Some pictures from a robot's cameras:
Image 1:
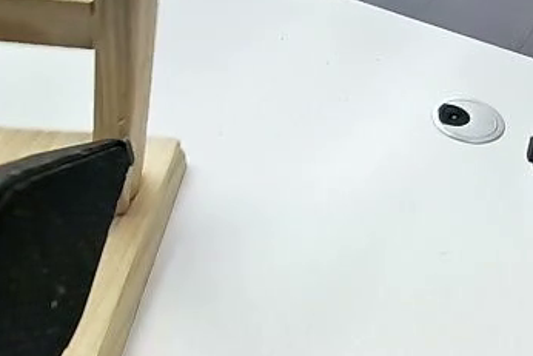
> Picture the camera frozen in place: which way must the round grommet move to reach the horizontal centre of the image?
Left.
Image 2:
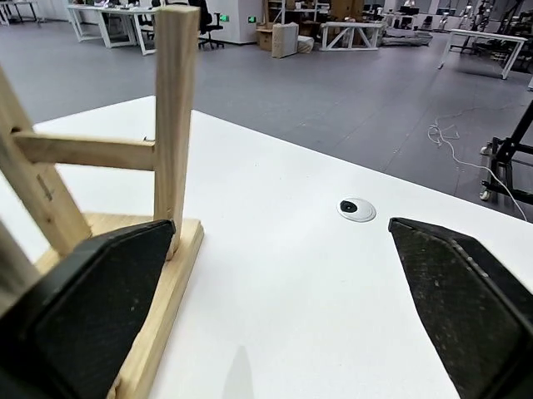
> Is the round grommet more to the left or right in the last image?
Right.
